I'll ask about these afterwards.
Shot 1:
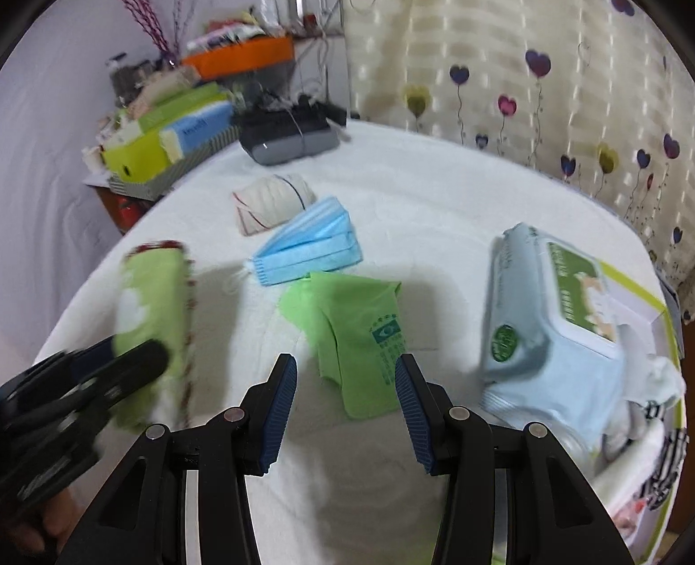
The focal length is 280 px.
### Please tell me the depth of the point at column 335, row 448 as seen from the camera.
141 millimeters

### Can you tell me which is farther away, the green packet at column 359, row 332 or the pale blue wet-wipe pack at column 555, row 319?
The green packet

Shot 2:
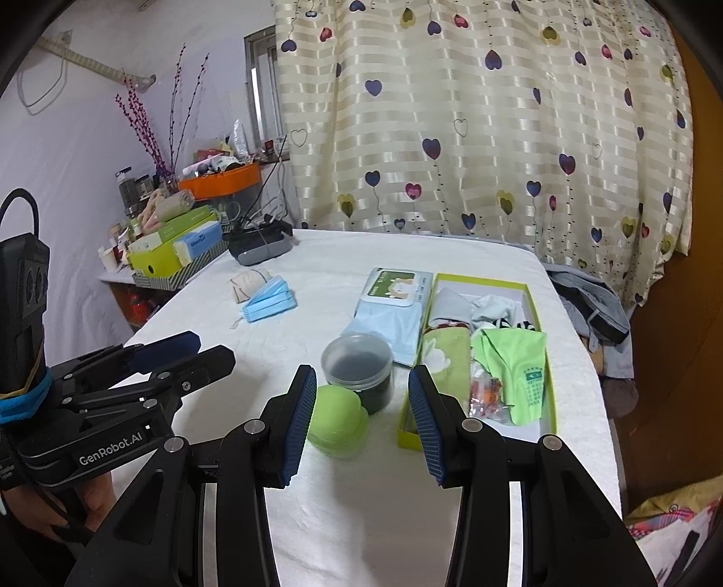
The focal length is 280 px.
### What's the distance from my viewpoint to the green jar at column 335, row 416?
214 millimeters

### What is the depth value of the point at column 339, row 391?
234 millimeters

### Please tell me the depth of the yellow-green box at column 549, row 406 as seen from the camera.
220 millimeters

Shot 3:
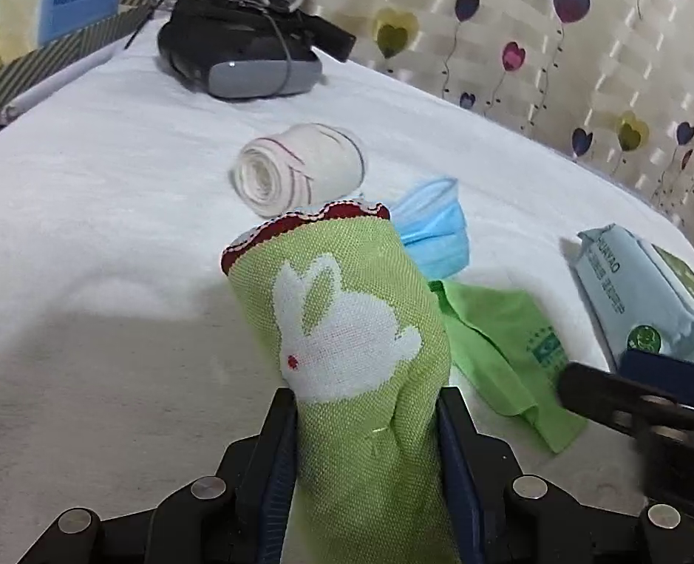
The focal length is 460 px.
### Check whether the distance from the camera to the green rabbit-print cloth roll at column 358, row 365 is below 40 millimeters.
No

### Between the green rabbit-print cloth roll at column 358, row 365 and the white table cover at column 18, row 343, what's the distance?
143 millimeters

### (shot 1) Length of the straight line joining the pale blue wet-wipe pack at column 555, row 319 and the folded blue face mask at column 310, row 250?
172 millimeters

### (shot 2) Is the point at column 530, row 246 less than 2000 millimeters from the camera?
Yes

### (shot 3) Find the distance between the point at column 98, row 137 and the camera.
260 millimeters

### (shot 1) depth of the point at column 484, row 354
175 millimeters

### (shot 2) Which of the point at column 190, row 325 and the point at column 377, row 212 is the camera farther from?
The point at column 377, row 212

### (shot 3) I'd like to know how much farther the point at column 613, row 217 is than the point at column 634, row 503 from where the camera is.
267 millimeters

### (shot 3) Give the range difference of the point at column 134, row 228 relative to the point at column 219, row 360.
35 millimeters

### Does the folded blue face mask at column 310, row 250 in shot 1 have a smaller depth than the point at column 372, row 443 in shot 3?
No

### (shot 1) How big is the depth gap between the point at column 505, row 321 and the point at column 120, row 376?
67 millimeters

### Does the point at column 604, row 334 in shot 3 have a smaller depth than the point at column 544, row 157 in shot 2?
Yes

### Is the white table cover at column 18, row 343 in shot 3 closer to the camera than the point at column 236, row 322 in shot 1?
Yes

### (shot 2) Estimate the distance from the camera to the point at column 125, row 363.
133 millimeters

